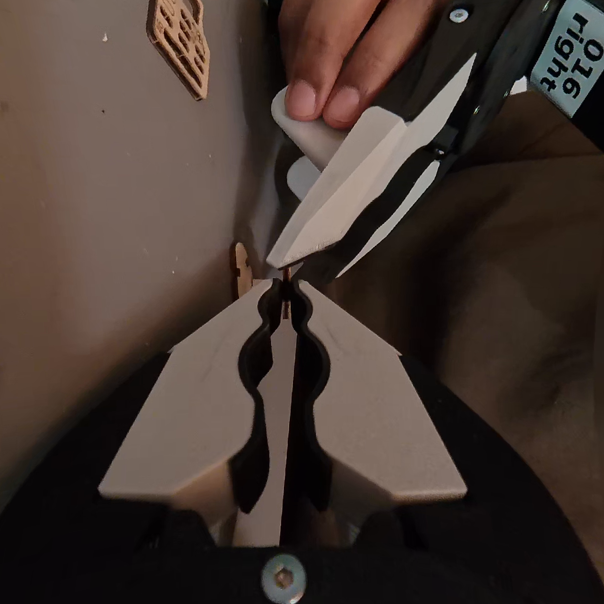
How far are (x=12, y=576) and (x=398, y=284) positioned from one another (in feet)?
0.966

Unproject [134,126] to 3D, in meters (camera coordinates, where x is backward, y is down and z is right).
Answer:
(-0.106, -0.048, -0.046)

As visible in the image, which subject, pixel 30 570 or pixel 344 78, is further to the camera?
pixel 344 78

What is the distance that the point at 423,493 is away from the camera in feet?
0.210

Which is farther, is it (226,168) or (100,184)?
(226,168)

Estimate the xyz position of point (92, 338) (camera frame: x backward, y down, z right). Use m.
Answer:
(-0.088, 0.009, -0.049)

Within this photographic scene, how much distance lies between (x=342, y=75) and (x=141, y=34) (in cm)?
7.6

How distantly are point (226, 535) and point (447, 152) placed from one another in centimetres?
19.5

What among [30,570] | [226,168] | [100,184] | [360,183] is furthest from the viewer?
[226,168]

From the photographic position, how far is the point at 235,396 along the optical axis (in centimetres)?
8.2

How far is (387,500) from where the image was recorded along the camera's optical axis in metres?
0.063

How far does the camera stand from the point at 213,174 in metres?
0.146

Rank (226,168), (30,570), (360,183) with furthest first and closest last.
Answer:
(226,168) > (360,183) > (30,570)

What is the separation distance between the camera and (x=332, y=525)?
0.768 ft

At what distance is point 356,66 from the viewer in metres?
0.150

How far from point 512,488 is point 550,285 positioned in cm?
27.9

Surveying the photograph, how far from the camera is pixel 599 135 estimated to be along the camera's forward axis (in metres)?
0.178

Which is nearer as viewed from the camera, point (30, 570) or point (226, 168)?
point (30, 570)

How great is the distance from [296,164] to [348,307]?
133 millimetres

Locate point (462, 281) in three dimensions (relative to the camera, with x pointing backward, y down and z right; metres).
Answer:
(-0.304, -0.015, 0.125)

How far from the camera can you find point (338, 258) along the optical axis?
0.170 meters

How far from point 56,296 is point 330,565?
0.240ft

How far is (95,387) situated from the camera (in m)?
0.089
